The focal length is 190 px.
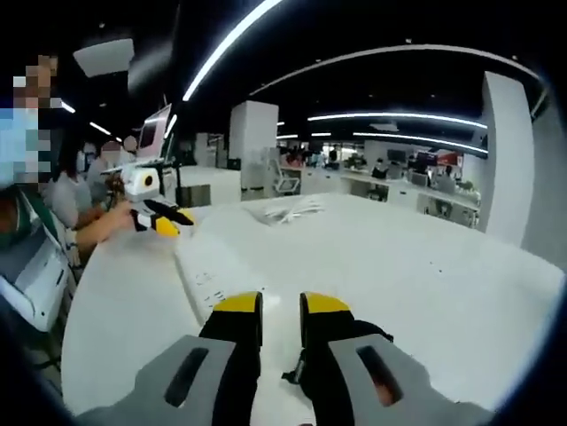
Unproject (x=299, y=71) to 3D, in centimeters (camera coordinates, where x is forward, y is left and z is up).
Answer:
(280.3, -32.7, 265.7)

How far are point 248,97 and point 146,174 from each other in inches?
196.54

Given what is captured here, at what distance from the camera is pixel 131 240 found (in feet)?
1.105

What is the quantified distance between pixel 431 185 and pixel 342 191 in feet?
7.527

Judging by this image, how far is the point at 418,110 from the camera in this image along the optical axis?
2993 millimetres

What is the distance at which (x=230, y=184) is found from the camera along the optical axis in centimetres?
211.4

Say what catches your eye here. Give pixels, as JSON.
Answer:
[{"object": "black coiled charger cable", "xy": [371, 329]}]

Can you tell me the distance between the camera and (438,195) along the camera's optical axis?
1798 millimetres

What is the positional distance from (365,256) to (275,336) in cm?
26.2

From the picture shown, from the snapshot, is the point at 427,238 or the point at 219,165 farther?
the point at 219,165

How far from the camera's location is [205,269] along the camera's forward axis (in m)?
0.246

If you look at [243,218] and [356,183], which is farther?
[356,183]

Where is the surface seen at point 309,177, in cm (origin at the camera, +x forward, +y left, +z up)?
(292.1, -44.3, 56.0)

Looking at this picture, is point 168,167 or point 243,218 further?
point 168,167

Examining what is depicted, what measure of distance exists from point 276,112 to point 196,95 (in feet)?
7.520

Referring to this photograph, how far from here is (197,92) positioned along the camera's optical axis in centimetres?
377.0

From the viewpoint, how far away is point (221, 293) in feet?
0.665

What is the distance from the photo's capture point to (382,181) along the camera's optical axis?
7.780 ft
